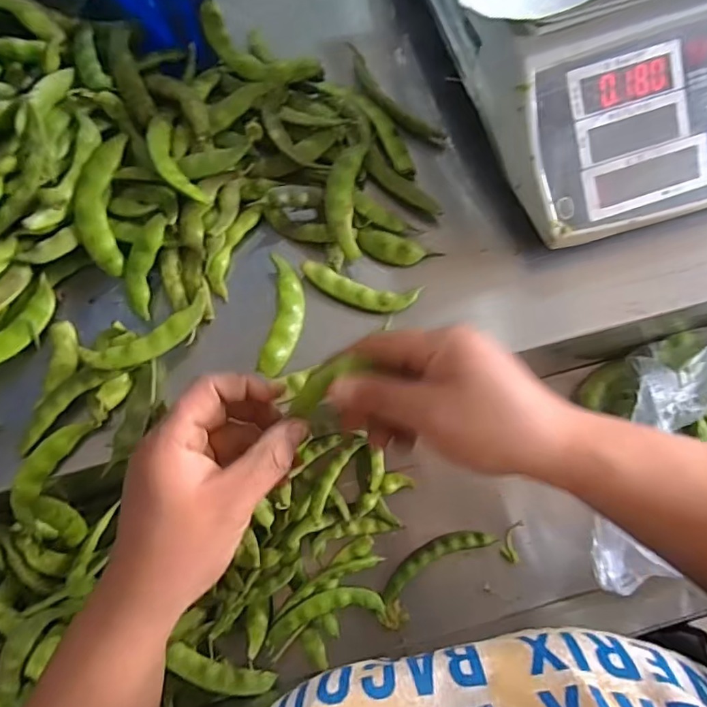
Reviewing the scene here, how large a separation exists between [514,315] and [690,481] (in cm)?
20.4

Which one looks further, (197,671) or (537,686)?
(197,671)

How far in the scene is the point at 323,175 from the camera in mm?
414

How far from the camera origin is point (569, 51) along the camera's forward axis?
34.6 centimetres

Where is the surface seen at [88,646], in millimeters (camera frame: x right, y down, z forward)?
(-128, 141, 253)

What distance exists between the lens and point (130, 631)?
0.25 meters

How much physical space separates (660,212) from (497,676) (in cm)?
32.7

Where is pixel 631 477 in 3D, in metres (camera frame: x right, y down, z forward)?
(0.132, 0.058, 0.248)

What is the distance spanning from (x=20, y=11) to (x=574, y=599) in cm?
65.1

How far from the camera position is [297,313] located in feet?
1.29

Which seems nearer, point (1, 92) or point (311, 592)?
point (1, 92)

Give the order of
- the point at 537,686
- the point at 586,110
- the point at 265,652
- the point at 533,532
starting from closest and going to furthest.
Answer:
1. the point at 537,686
2. the point at 586,110
3. the point at 265,652
4. the point at 533,532

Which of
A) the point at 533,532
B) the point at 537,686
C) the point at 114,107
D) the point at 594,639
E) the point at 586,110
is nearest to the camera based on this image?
the point at 537,686

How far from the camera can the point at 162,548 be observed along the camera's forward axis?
254 millimetres

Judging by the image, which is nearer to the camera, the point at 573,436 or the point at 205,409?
the point at 573,436

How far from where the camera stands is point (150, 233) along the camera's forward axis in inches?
15.10

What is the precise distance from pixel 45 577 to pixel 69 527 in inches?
1.66

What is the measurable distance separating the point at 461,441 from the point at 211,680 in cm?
33.0

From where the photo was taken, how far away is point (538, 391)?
267 mm

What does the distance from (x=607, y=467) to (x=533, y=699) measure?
0.346 ft

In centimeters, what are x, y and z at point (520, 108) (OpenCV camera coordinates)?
(11.4, -16.7, 35.9)

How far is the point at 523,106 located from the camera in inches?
14.05

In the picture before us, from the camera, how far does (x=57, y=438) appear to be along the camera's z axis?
361 millimetres
